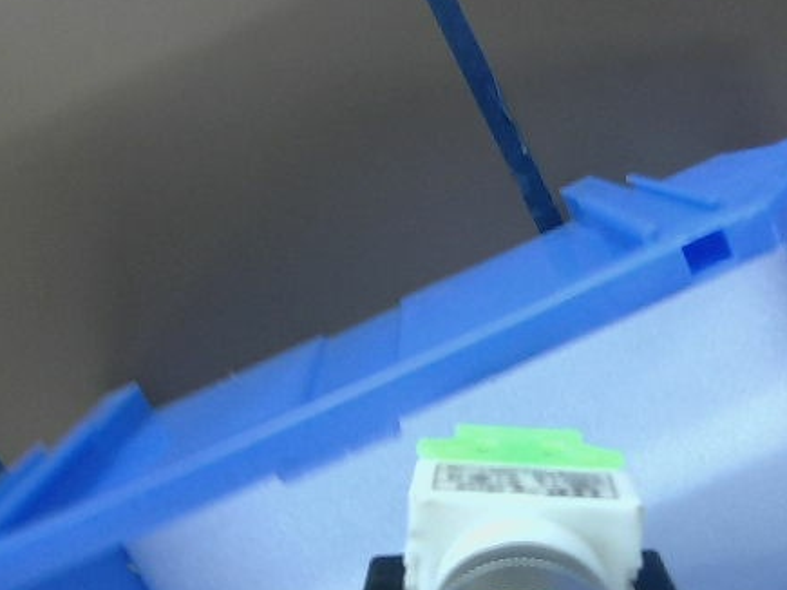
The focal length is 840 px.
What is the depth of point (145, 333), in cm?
32.7
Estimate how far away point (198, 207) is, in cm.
31.8
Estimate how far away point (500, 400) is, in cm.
30.9
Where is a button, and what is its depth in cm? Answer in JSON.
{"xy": [521, 580], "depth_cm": 13.0}
